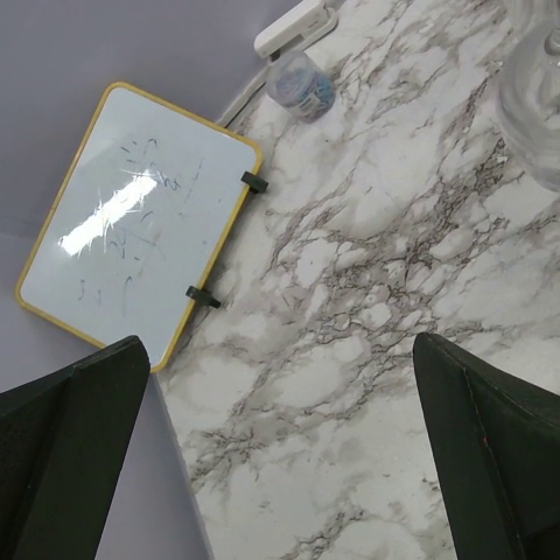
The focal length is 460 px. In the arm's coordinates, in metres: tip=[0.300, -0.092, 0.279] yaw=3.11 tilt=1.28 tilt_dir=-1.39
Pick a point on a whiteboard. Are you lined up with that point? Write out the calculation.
Whiteboard: pixel (151, 197)
Going straight down, the gripper lands at: (488, 399)
Gap right in the picture: about -0.330 m
Gap up in the picture: about 0.246 m
Picture right, in the arm's axes = (cos(yaw), sin(yaw)) = (cos(3.11), sin(3.11)) = (-1.000, 0.032)
Picture up, in the arm's axes = (-sin(yaw), cos(yaw)) = (-0.032, -1.000)
Move = gap right * picture right + gap up * picture up = -0.330 * (-1.000, 0.032) + 0.246 * (-0.032, -1.000) = (0.322, -0.257) m
New position = tip + move = (0.300, -0.092) + (0.322, -0.257) = (0.622, -0.349) m
Distance to move = sqrt(0.322^2 + (-0.257)^2) = 0.412 m
Lined up (within 0.02 m)? 0.412 >= 0.02, so no
